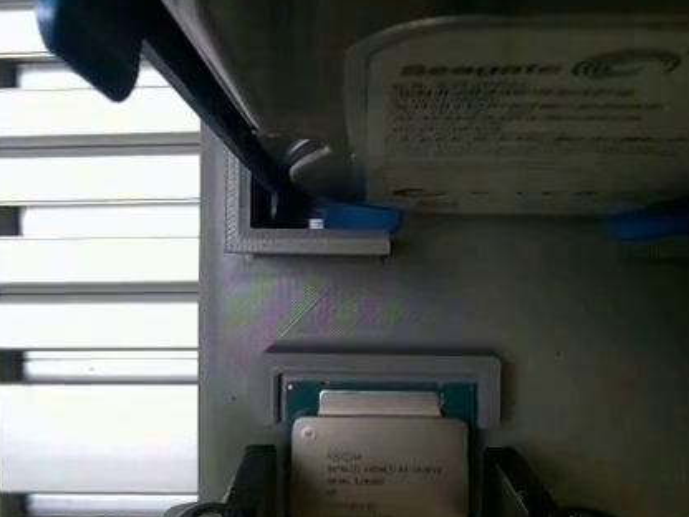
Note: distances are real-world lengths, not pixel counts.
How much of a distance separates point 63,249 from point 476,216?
110mm

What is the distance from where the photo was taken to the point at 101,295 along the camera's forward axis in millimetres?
175

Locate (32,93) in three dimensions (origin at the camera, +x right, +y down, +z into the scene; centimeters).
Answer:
(-8.5, -4.5, 17.5)

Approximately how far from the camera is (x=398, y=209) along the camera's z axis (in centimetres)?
15.5

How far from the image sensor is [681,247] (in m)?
0.152

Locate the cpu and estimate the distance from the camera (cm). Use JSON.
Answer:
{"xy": [380, 491], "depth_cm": 14.9}

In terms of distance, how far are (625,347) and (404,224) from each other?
0.063 m

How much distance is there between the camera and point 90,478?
17.5 cm

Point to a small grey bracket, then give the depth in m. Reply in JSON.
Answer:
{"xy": [297, 242], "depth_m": 0.128}

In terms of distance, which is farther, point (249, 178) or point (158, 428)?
point (158, 428)

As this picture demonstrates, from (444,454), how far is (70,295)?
0.107 meters

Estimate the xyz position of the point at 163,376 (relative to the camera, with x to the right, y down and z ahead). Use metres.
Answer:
(-0.049, 0.032, 0.174)

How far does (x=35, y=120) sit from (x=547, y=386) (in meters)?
0.152

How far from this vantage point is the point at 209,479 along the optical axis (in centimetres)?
16.4

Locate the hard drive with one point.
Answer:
(578, 106)

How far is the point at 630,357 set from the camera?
0.535ft

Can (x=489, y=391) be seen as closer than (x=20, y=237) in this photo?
Yes

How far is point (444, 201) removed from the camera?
0.140m

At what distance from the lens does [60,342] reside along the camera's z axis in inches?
6.90

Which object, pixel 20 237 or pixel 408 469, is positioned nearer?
pixel 408 469
